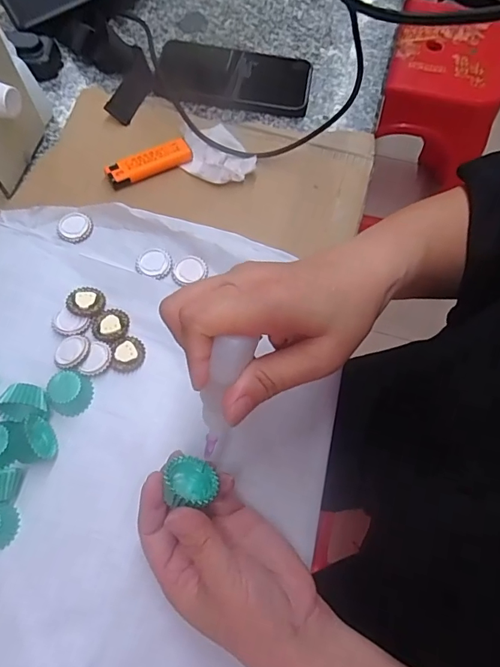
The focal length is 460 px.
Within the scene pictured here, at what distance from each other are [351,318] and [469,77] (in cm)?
89.7

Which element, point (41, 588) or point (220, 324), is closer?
point (220, 324)

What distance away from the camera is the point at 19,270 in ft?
1.23

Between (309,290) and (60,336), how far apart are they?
0.22m

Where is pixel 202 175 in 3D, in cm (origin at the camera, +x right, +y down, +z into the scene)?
(-4.4, -14.7, 42.4)

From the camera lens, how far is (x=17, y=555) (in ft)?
0.97

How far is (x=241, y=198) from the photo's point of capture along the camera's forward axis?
42.2cm

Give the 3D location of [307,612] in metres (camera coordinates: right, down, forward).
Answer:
(0.034, 0.163, 0.267)

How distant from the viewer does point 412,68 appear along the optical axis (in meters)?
0.88

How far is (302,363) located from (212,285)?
0.186ft

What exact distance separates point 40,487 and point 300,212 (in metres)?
0.31

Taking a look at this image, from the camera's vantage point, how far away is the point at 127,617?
0.28m

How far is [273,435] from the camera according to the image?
12.94 inches

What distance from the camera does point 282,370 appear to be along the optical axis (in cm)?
21.9

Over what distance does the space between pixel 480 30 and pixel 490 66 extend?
0.10 metres

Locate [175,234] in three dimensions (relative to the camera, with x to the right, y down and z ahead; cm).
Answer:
(-6.2, -8.2, 38.1)

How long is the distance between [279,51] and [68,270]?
356 mm

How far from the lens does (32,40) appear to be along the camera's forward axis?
0.47 metres

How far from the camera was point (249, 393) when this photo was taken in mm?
217

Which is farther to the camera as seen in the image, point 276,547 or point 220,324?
point 276,547

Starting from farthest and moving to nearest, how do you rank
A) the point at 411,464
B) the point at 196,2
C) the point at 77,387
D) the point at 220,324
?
the point at 196,2 → the point at 411,464 → the point at 77,387 → the point at 220,324

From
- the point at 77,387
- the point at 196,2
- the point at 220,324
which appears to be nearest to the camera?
the point at 220,324
